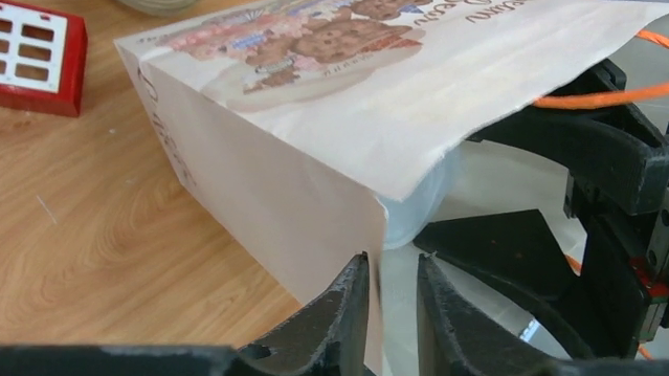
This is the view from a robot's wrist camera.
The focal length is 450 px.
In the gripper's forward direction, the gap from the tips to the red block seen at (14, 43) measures 7.3 inches.
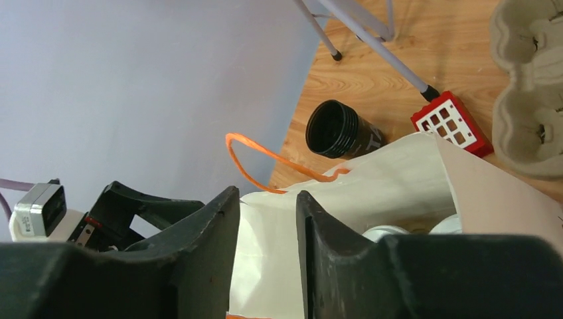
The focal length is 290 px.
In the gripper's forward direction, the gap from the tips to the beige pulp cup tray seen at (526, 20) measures 9.6 inches.
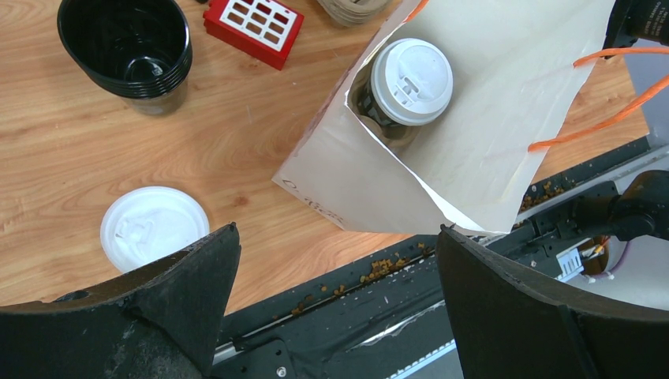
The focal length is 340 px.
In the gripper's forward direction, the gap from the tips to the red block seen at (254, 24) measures 12.3 inches.
